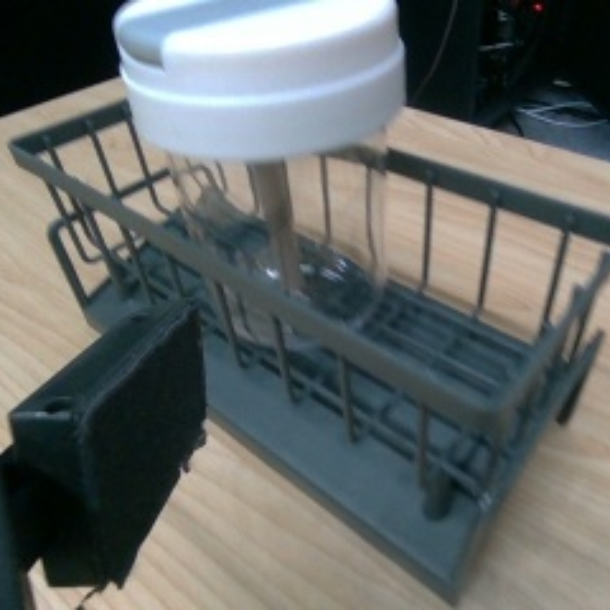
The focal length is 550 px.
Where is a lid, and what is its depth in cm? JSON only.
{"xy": [265, 80], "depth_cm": 13.4}
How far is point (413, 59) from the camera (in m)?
1.460
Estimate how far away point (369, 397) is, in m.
0.216
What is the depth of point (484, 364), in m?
0.213
